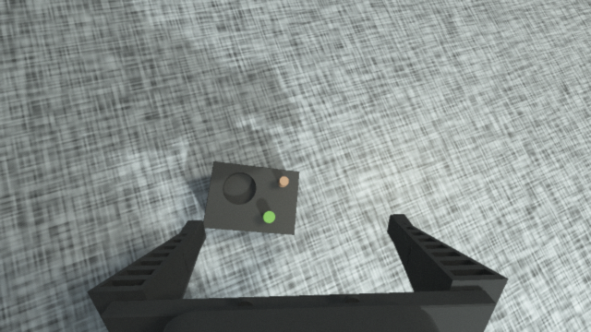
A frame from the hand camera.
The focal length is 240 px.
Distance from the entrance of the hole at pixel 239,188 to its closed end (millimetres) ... 7 millimeters
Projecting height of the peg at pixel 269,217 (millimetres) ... 9 millimeters
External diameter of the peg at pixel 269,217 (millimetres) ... 8 millimeters
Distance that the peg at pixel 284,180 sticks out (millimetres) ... 10 millimeters
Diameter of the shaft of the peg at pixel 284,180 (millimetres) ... 6 millimeters
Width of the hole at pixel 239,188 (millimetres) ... 23 millimeters
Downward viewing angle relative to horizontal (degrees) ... 74°
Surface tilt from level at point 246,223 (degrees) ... 0°
